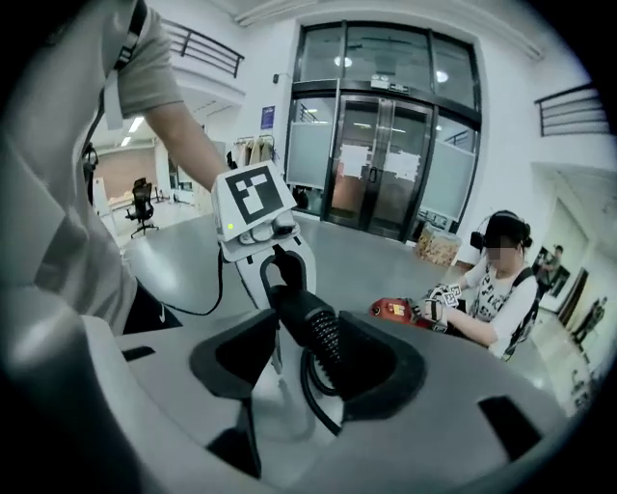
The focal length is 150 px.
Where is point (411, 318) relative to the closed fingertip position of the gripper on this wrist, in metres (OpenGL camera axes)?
(0.522, -0.319, -0.446)

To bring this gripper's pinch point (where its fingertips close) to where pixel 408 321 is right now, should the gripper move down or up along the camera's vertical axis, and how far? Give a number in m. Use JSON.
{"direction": "down", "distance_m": 0.331}

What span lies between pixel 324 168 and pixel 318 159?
0.213 meters

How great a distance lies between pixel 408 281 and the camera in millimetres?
1554

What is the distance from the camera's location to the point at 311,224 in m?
2.818

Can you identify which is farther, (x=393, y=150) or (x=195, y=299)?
(x=393, y=150)

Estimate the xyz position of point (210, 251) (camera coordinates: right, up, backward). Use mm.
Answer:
(-1123, -127, -1598)

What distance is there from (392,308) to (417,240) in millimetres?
2559

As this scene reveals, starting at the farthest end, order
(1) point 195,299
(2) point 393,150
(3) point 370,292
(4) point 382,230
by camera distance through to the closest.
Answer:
(4) point 382,230 > (2) point 393,150 > (3) point 370,292 > (1) point 195,299

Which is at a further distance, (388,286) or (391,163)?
(391,163)

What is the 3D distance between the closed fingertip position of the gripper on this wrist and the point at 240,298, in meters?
1.192

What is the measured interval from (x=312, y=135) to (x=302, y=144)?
11.02 inches

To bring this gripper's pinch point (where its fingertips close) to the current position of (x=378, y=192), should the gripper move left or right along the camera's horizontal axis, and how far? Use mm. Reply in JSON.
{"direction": "right", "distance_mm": 1391}

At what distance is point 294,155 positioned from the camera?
2837 mm

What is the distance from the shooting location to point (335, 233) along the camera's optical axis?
8.438 ft

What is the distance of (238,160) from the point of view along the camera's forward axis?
8.685ft

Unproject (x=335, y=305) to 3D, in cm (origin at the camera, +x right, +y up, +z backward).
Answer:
(27.4, -55.6, -118.0)

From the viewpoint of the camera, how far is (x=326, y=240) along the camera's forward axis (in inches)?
89.43

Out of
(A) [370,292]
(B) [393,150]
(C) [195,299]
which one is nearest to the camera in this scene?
(C) [195,299]

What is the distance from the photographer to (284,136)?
262.8cm

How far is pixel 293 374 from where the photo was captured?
662mm

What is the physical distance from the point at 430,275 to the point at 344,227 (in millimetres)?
1758

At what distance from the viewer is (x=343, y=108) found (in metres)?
2.046

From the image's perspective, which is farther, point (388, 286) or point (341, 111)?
point (341, 111)

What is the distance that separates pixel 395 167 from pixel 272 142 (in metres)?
2.282

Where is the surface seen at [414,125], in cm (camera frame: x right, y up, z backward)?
(186.5, 193.4, -170.7)

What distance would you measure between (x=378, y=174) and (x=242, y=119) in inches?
122.35
